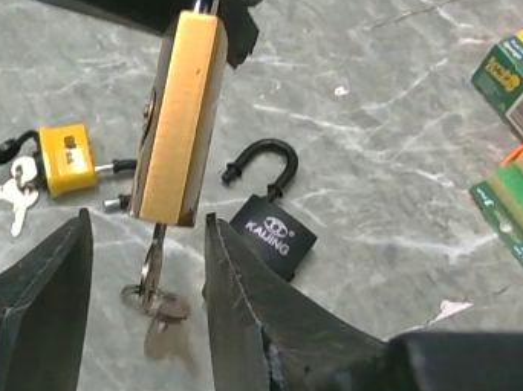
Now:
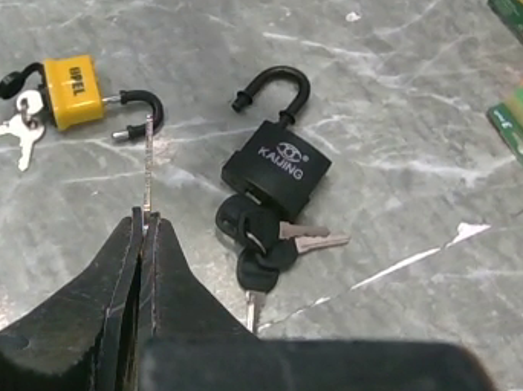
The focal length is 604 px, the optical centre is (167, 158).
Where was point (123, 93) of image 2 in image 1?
[115, 162]
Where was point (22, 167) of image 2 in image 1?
[14, 232]
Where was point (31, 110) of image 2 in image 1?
[25, 177]
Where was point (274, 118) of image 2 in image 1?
[262, 191]
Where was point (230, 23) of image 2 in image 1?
[222, 95]
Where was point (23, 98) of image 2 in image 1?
[18, 164]
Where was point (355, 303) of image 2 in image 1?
hidden
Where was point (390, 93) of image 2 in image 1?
[376, 168]
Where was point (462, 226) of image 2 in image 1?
[445, 304]
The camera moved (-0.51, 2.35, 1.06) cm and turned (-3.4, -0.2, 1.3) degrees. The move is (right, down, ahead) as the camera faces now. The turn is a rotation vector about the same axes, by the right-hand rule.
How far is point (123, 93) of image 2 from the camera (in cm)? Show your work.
In image 1: (115, 162)
Lens distortion: small
Without the rotation = (115, 162) rotated by (3.4, 0.2, -1.3) degrees = (117, 127)
Shift in y = 127 - 93 = 34 px
Pixels from centre = 127 - 158 = -31 px
Depth = (focal length * move down - pixels from centre * move ahead) / shift = (604 * 2.35 - (-31) * 1.06) / 34 = (1419.4 - (-32.86)) / 34 = 1452.26 / 34 = 42.7 cm
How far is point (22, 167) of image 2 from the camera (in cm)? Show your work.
In image 1: (14, 232)
Lens distortion: small
Without the rotation = (14, 232) rotated by (3.4, 0.2, -1.3) degrees = (18, 199)
Shift in y = 199 - 167 = 32 px
Pixels from centre = 199 - 158 = 41 px
Depth = (focal length * move down - pixels from centre * move ahead) / shift = (604 * 2.35 - 41 * 1.06) / 32 = (1419.4 - 43.46) / 32 = 1375.94 / 32 = 43.0 cm
